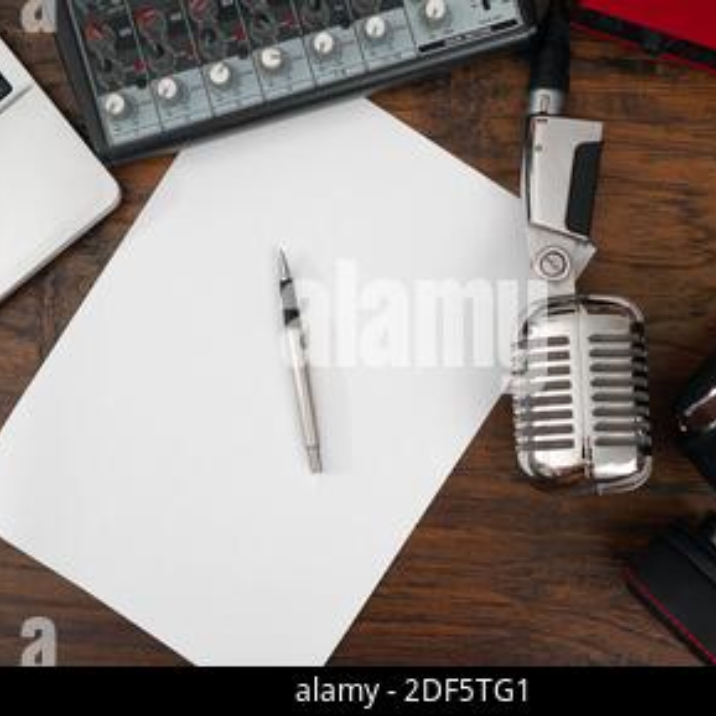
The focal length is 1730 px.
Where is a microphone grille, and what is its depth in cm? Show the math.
Location: (583, 395)
Edge pixels: (578, 298), (588, 491)
Size in the image = √((588 - 578)² + (491 - 298)²) = 193 px
Actual size ≈ 9.5 cm
Depth = focal length · actual size / size in the image = 1730 · 9.5 / 193 = 85.2 cm
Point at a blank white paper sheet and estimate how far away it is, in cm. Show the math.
Location: (216, 387)
Edge pixels: (58, 625), (439, 149)
Size in the image = √((439 - 58)² + (625 - 149)²) = 610 px
Actual size ≈ 32.7 cm
Depth = focal length · actual size / size in the image = 1730 · 32.7 / 610 = 92.7 cm
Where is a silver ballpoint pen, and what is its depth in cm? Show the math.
Location: (298, 362)
Edge pixels: (281, 251), (315, 471)
Size in the image = √((315 - 281)² + (471 - 251)²) = 223 px
Actual size ≈ 11.9 cm
Depth = focal length · actual size / size in the image = 1730 · 11.9 / 223 = 92.3 cm
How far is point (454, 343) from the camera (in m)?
0.927
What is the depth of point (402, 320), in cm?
92.9
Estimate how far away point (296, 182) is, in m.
0.934
